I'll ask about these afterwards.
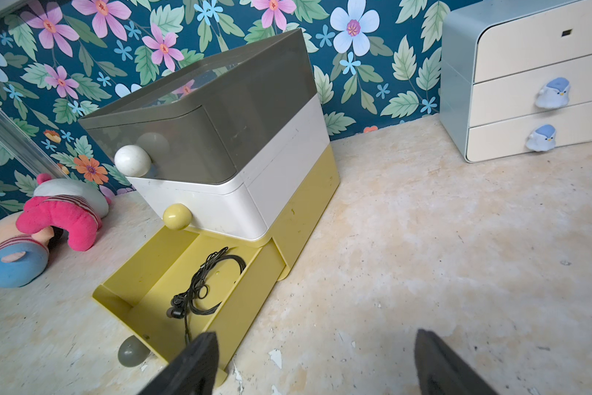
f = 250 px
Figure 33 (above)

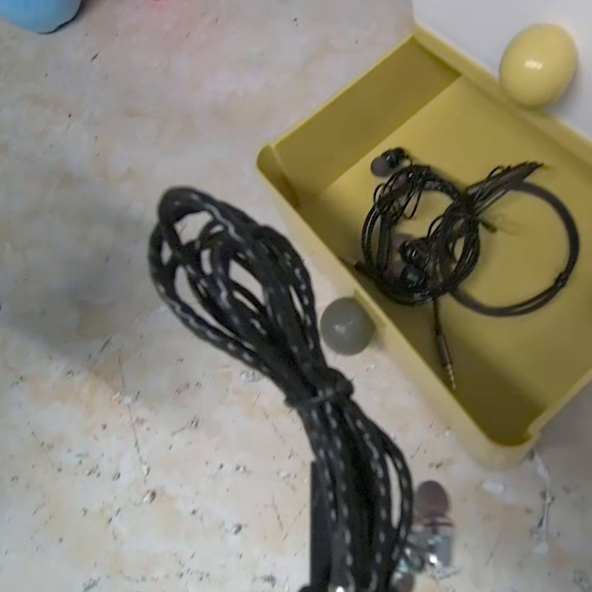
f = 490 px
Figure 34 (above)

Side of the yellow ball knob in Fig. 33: left.
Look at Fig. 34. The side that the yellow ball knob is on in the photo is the right.
